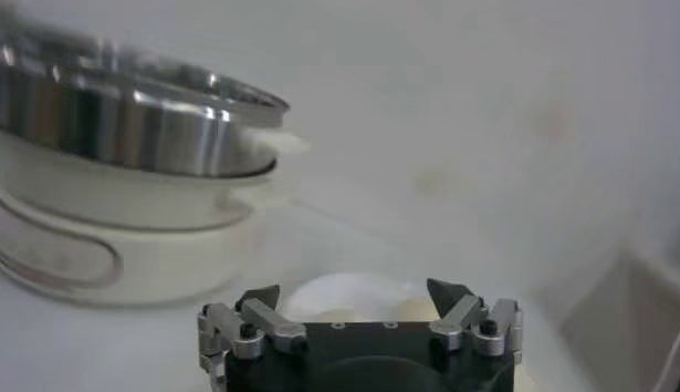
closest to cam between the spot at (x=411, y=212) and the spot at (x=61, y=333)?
spot at (x=61, y=333)
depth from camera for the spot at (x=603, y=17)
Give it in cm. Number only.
56.0
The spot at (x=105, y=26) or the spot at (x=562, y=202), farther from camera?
spot at (x=562, y=202)
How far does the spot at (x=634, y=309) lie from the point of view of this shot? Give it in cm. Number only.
62.5
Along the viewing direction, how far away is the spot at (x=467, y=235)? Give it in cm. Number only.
67.7
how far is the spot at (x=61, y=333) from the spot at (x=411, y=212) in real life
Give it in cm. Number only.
55.2
